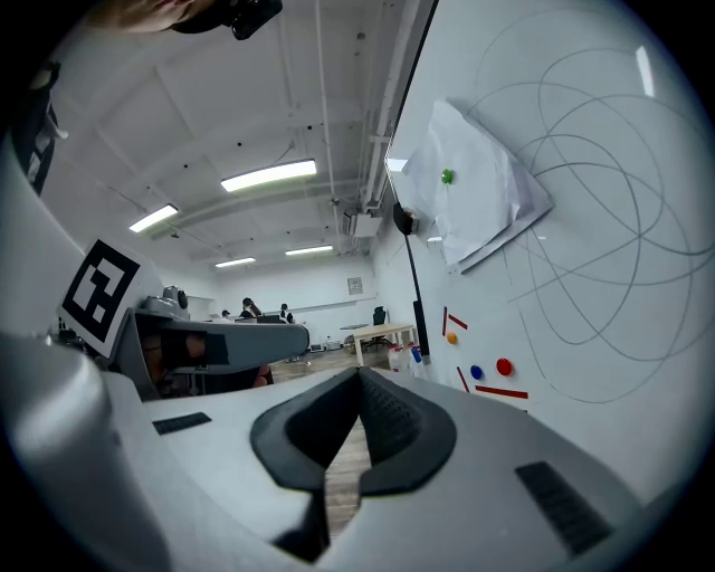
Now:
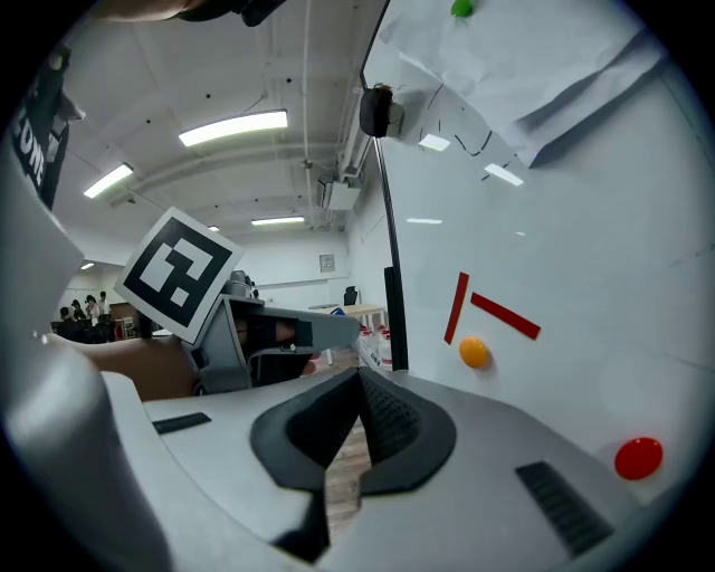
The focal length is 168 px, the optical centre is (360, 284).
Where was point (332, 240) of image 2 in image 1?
[358, 264]
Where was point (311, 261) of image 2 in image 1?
[340, 285]
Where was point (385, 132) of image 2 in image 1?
[410, 233]
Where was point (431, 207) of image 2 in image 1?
[433, 277]
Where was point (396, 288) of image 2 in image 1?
[420, 312]
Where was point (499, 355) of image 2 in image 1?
[459, 337]
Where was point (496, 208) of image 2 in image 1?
[453, 285]
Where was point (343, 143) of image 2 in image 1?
[364, 179]
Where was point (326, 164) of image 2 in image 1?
[350, 198]
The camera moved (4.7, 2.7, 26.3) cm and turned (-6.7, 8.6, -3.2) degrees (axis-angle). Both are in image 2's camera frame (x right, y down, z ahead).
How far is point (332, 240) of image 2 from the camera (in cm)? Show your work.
Match in image 1: (358, 264)
Lens distortion: small
Corrected for the turn = (358, 264) rotated by (6.7, -8.6, 3.2) degrees = (334, 242)
Parallax in x = 334 - 332 = 2 px, too small to triangulate
Depth ≈ 438.0 cm
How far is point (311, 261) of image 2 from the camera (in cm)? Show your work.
Match in image 1: (340, 285)
Lens distortion: small
Corrected for the turn = (340, 285) rotated by (6.7, -8.6, 3.2) degrees = (314, 263)
Parallax in x = 314 - 311 = 3 px, too small to triangulate
Depth ≈ 426.8 cm
